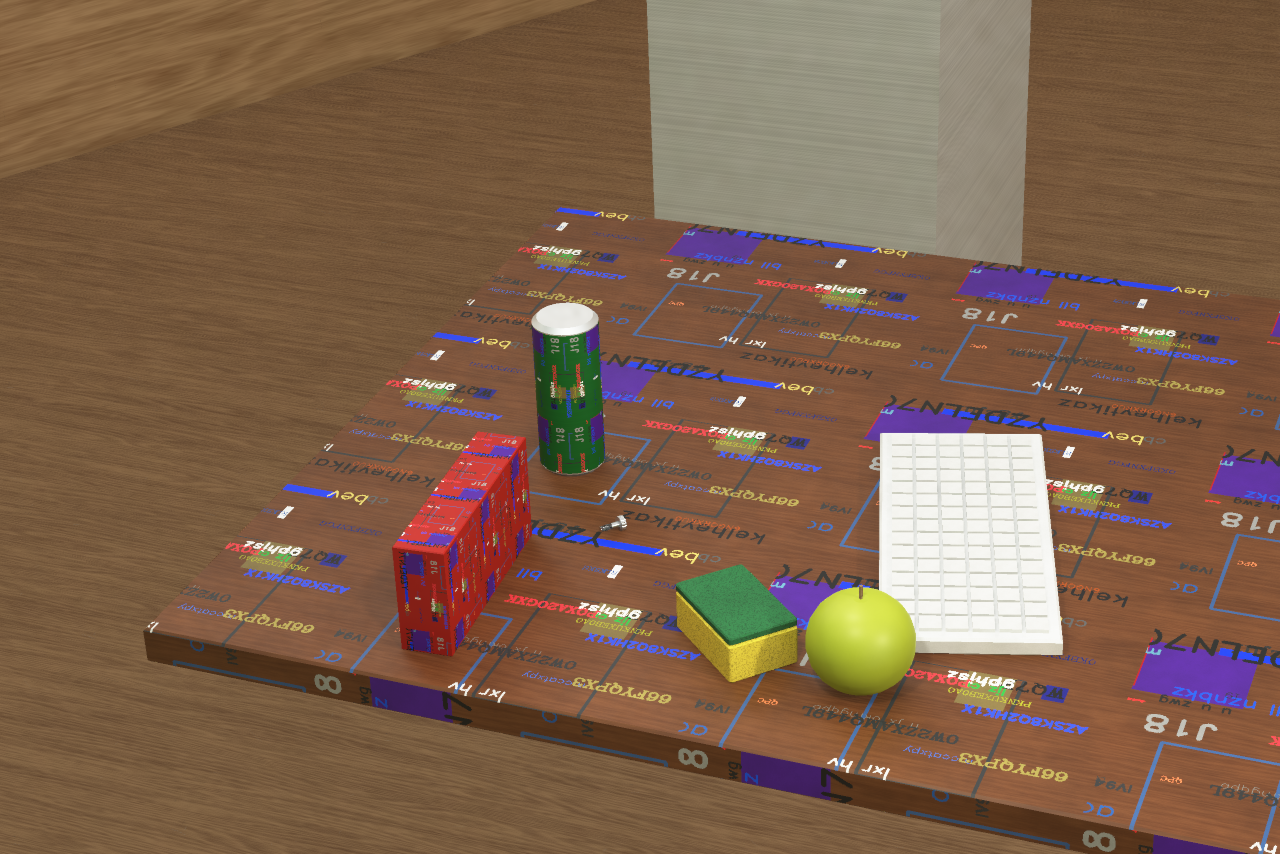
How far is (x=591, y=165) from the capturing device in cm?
500.7

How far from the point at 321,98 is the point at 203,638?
355.4 centimetres

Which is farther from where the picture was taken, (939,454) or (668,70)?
(668,70)

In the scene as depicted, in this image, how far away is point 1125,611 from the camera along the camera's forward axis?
6.253ft

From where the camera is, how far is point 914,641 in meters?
1.808

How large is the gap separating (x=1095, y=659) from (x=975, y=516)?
0.608ft

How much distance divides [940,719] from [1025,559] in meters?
0.195

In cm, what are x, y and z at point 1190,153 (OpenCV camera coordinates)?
(104.3, -51.8, 495.3)

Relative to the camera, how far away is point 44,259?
472.5cm

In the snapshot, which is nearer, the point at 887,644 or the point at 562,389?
the point at 887,644

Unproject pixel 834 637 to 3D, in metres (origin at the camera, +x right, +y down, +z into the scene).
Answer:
(0.133, 0.144, 1.790)

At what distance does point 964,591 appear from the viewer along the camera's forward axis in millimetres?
1906

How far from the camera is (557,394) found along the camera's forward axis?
2.067 m

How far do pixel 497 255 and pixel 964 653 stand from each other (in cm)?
288.7

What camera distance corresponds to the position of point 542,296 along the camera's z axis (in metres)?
2.396

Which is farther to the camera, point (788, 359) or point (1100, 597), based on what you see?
point (788, 359)

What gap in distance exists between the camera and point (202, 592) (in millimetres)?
1974
